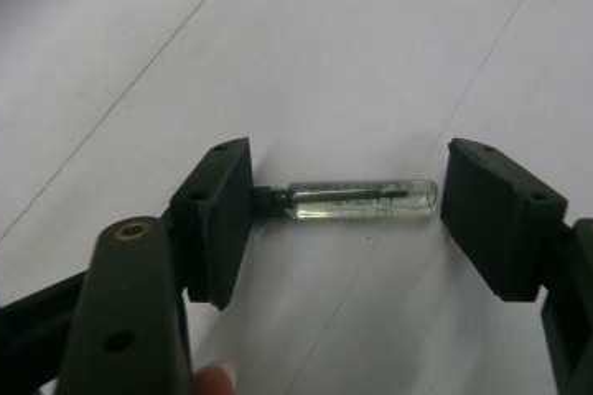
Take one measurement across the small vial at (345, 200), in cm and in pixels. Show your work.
Actual size: about 1.0 cm
Edges: (345, 182), (346, 217)
Apparent size = sqrt((346 - 345)^2 + (217 - 182)^2) = 35 px
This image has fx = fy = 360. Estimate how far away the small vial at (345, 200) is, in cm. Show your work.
Distance from the camera = focal length * actual size / apparent size = 360 * 1.0 / 35 = 10.3 cm
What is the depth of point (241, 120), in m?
0.113
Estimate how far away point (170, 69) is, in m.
0.116
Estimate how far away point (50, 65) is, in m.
0.116
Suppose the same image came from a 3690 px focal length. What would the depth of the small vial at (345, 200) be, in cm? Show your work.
Distance from the camera = focal length * actual size / apparent size = 3690 * 1.0 / 35 = 105.4 cm
